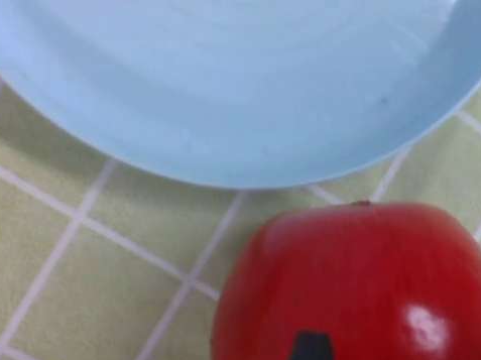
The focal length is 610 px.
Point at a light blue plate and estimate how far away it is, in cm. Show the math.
Pixel: (241, 81)
Edges: (19, 94), (470, 94)
Size in pixels = 470 - 19 = 451 px
True size: about 13.0 cm
Depth = focal length * true size / size in pixels = 610 * 13.0 / 451 = 17.6 cm
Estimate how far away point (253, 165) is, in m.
0.187
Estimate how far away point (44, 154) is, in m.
0.187
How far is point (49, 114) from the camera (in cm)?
16.7
